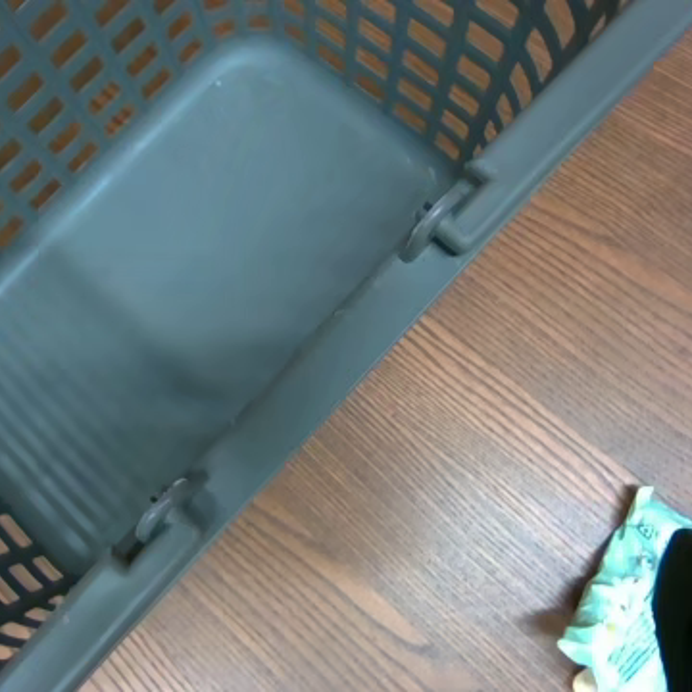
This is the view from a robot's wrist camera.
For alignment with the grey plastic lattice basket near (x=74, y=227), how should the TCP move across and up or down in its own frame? The gripper should go 15.6cm to the left and 4.8cm down.
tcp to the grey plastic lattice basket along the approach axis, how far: Around 37.3cm to go.
